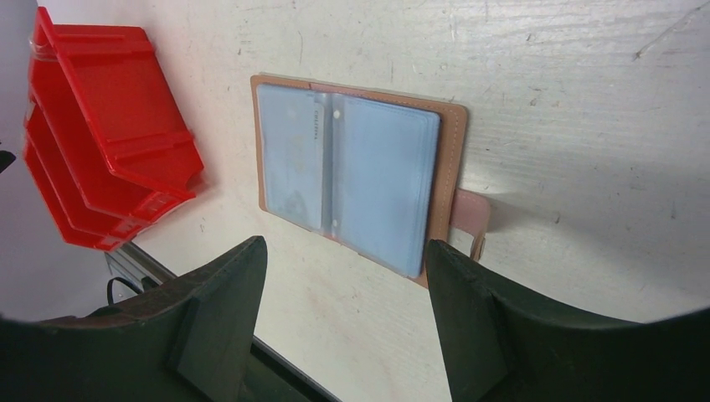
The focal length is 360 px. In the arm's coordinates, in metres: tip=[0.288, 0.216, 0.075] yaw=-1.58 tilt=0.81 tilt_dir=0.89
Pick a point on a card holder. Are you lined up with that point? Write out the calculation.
Card holder: pixel (348, 146)
Where the gripper would land if it went straight down: (418, 200)
Offset right in the image: about -0.049 m
Offset up in the image: about 0.021 m
Image right, in the arm's axes = (cos(yaw), sin(yaw)) = (cos(-1.58), sin(-1.58)) = (-0.009, -1.000)
Image up, in the arm's axes = (-sin(yaw), cos(yaw)) = (1.000, -0.009)
Move = offset right * image right + offset up * image up = -0.049 * (-0.009, -1.000) + 0.021 * (1.000, -0.009) = (0.021, 0.049) m
New position = tip + move = (0.288, 0.216) + (0.021, 0.049) = (0.309, 0.265) m
Length of the move = sqrt(0.021^2 + 0.049^2) = 0.053 m
Lined up (within 0.02 m)? 0.053 >= 0.02, so no
